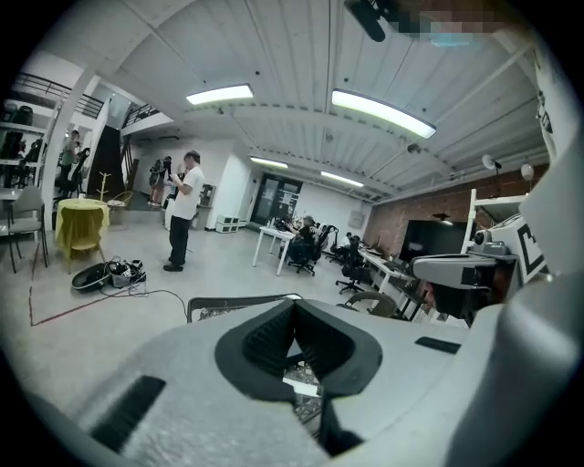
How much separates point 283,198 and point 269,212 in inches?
28.07

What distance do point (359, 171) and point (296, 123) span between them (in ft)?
7.484

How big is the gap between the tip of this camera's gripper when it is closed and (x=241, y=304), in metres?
0.625

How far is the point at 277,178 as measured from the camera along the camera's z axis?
476.7 cm

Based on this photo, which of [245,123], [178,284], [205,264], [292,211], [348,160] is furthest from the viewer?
[292,211]

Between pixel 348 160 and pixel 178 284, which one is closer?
pixel 178 284

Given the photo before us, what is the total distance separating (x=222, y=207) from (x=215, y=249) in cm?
180.3

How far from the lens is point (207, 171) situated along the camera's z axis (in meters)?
3.481

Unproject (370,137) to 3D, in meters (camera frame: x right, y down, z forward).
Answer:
(1.235, -1.507, 1.749)

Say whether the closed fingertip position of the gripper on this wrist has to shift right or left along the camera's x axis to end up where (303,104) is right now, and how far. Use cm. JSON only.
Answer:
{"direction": "right", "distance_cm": 16.5}

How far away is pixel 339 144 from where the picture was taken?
102.33 inches

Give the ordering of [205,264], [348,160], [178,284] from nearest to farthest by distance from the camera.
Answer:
[178,284], [205,264], [348,160]

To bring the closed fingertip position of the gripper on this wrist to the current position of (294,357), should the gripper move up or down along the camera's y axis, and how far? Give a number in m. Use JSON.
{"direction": "down", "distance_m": 0.332}

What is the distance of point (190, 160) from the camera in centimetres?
131.8

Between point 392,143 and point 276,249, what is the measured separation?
12.097ft

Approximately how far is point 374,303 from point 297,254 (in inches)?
73.06

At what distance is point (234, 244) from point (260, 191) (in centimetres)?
241.8

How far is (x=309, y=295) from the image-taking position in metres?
2.129

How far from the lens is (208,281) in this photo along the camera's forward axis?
158.8 cm

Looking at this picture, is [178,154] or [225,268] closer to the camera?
[225,268]

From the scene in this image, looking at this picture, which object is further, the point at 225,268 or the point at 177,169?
the point at 177,169

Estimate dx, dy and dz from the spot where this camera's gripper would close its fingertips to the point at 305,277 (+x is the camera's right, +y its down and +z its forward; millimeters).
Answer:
(252, 879, 2643)

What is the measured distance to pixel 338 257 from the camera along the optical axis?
4.975 m

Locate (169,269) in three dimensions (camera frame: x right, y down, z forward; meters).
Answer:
(-1.583, 0.476, 1.394)

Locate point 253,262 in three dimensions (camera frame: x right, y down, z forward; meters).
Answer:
(-0.731, 0.553, 2.480)

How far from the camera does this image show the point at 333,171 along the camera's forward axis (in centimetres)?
381.8

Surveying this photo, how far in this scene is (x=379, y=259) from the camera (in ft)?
9.552
